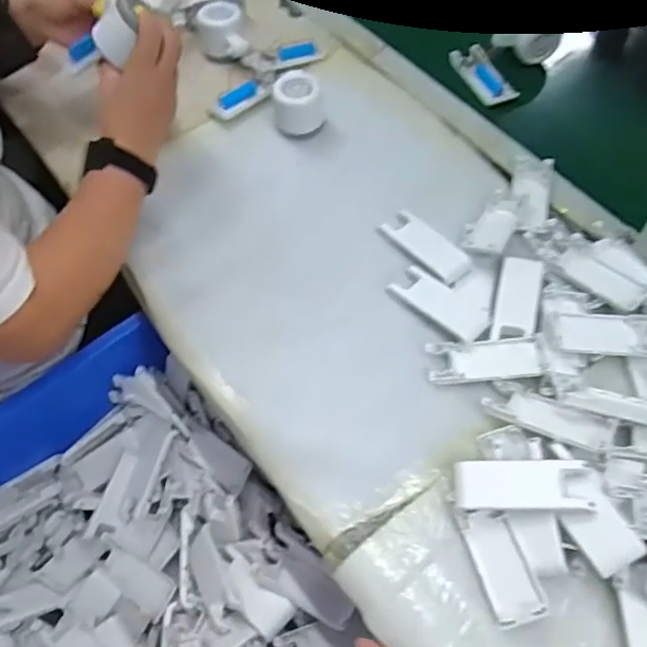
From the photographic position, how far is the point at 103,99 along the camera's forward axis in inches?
23.99

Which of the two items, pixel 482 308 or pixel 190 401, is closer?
pixel 482 308

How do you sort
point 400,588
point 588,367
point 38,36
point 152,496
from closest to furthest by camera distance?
point 400,588, point 588,367, point 152,496, point 38,36

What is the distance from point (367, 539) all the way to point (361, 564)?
1.9 centimetres

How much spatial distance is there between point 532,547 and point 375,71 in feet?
1.948

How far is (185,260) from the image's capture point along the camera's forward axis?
63.3cm

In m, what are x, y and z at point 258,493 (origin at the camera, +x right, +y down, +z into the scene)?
(-0.067, 0.175, 0.640)

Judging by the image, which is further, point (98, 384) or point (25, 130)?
point (25, 130)

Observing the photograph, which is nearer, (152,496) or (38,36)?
(152,496)

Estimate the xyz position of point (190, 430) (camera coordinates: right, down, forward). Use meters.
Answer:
(-0.147, 0.119, 0.686)

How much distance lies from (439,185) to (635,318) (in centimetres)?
24.0

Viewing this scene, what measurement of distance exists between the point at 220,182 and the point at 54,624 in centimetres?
47.6

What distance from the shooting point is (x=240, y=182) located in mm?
679

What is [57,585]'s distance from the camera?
2.067 ft

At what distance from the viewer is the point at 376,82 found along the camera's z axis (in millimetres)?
778

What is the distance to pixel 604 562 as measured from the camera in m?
0.459

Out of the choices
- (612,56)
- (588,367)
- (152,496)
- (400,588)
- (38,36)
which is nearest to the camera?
(400,588)

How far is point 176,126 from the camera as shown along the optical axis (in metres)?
0.768

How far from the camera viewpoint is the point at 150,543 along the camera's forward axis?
0.654 meters

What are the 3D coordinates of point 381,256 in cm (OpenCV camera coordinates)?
(6.1, -7.1, 65.2)

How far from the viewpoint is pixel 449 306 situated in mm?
604

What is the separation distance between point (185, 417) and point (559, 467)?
39.8 cm

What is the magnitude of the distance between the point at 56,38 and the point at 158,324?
0.382m
